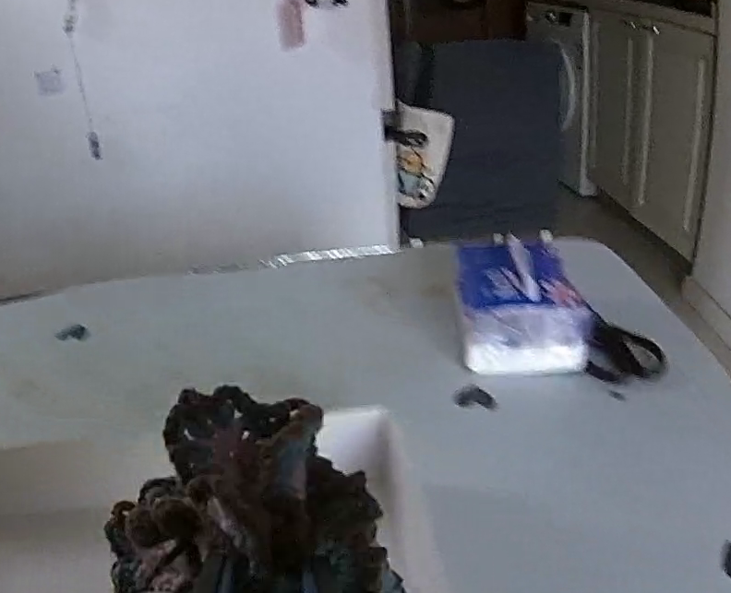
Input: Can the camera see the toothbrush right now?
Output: No
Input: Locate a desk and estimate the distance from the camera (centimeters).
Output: x=628, y=500, 37.4 centimetres
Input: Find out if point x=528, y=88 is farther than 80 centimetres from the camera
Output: Yes
